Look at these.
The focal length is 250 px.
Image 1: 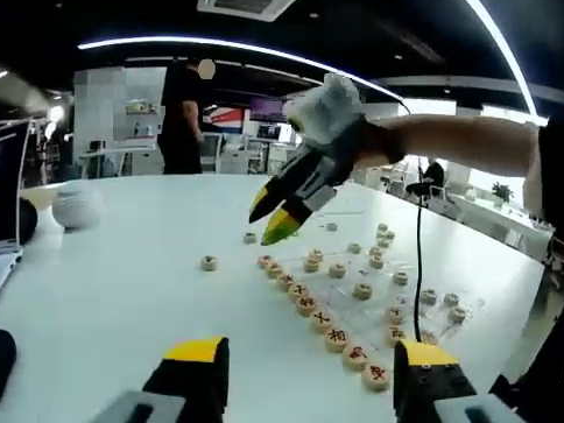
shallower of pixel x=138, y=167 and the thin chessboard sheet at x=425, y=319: thin chessboard sheet at x=425, y=319
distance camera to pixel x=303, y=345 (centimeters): 22
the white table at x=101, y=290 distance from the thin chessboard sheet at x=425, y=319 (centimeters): 43
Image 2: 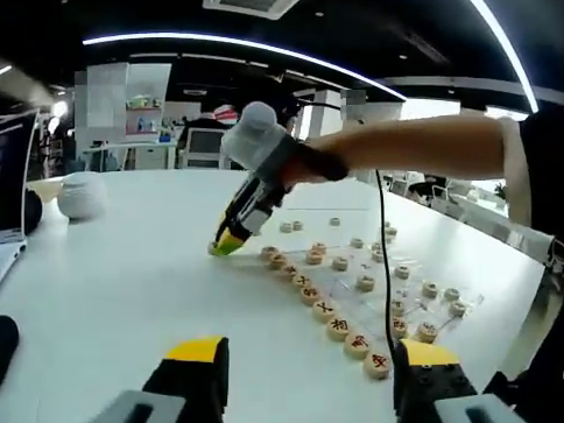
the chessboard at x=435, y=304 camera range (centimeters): 28
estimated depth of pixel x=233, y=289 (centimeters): 29
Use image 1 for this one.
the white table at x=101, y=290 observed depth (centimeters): 24
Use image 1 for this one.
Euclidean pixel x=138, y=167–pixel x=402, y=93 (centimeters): 530
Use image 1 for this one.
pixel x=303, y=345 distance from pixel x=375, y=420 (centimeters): 11
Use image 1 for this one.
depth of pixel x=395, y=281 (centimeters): 35
